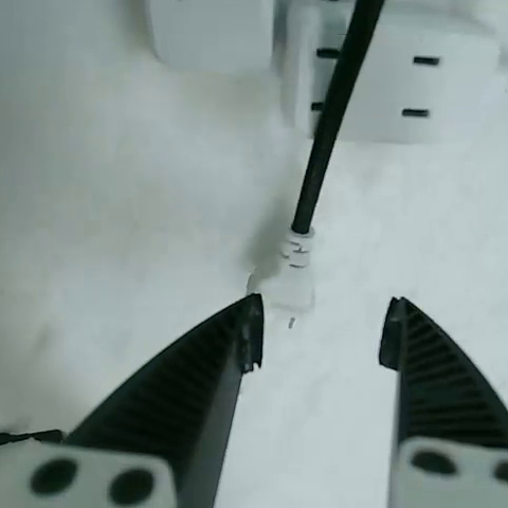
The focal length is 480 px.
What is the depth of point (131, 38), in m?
0.14
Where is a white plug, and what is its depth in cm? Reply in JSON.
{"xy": [219, 36], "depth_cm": 12.0}
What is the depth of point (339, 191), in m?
0.15
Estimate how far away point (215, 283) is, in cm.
18.1
